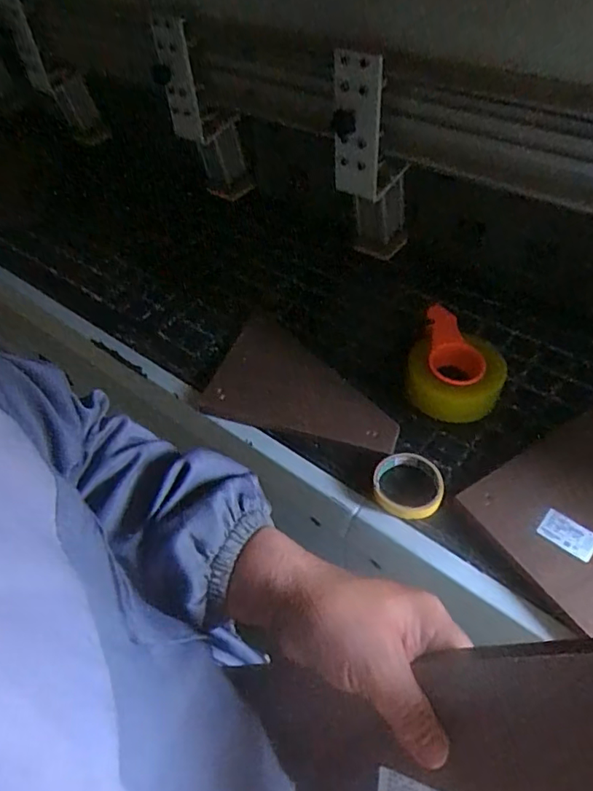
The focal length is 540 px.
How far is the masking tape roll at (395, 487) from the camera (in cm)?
69.7
